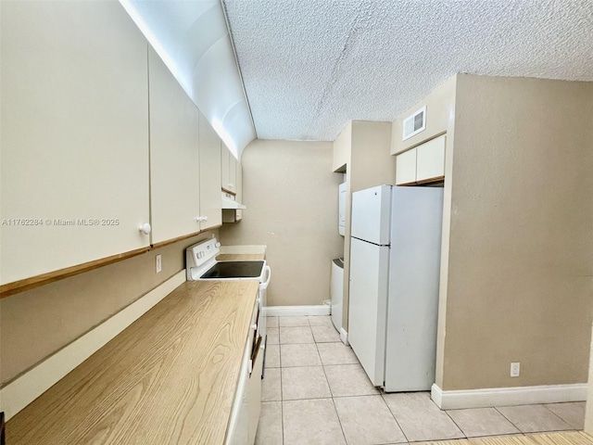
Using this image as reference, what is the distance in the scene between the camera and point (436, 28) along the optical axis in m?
1.30

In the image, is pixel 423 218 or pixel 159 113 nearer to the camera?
pixel 159 113

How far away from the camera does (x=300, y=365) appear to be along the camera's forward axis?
236cm

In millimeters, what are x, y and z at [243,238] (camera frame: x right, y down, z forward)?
(-775, 236, 3424)

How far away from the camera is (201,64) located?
1.45 metres

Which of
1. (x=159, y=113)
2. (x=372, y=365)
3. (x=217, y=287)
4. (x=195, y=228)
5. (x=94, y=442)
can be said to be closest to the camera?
(x=94, y=442)

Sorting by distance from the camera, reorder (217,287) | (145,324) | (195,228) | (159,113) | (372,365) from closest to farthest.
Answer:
1. (159,113)
2. (145,324)
3. (195,228)
4. (217,287)
5. (372,365)

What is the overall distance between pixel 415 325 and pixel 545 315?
38.3 inches

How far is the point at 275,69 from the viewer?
5.70 feet

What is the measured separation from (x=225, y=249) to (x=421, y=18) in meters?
3.08

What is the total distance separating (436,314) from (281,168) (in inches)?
101

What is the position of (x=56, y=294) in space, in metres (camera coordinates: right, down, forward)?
(-0.79, 0.24, 0.77)

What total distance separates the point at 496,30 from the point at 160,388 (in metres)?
2.29

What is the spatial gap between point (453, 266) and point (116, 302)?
84.8 inches

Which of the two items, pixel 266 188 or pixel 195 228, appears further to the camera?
pixel 266 188

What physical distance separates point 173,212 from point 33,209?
0.64m

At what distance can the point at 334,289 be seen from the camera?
3.20 metres

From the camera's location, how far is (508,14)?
1.19m

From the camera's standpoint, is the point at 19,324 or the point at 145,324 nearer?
the point at 19,324

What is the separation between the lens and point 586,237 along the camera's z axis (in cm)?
183

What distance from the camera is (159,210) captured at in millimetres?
985

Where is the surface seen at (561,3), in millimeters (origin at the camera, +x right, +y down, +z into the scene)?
(1262, -1042, 1119)

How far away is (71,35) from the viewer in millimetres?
563
